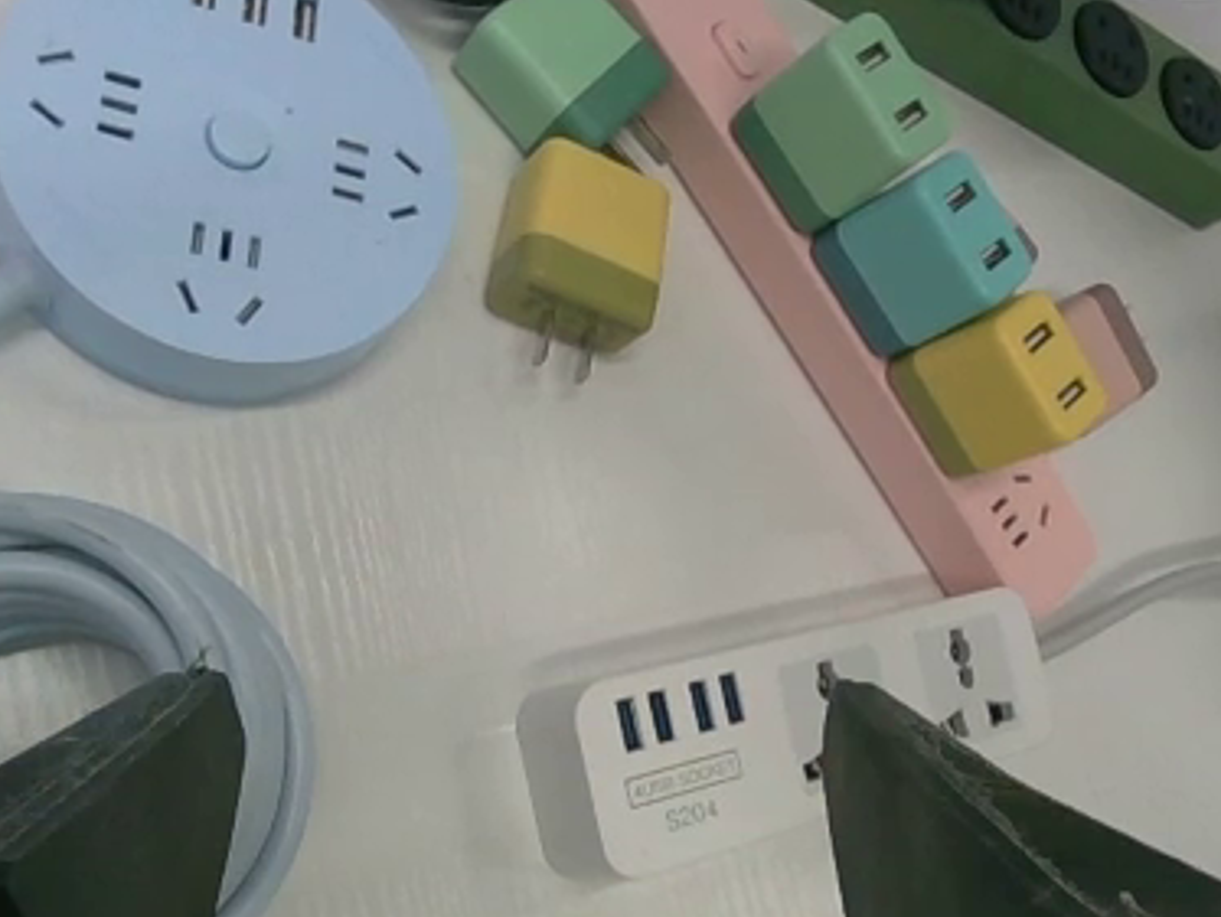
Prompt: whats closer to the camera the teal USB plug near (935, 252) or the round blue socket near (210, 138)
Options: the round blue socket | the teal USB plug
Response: the round blue socket

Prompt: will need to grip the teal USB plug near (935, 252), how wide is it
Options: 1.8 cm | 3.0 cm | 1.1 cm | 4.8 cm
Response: 4.8 cm

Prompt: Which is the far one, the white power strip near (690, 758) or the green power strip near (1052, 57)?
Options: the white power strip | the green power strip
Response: the green power strip

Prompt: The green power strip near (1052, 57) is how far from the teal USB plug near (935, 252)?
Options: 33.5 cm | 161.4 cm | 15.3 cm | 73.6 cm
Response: 15.3 cm

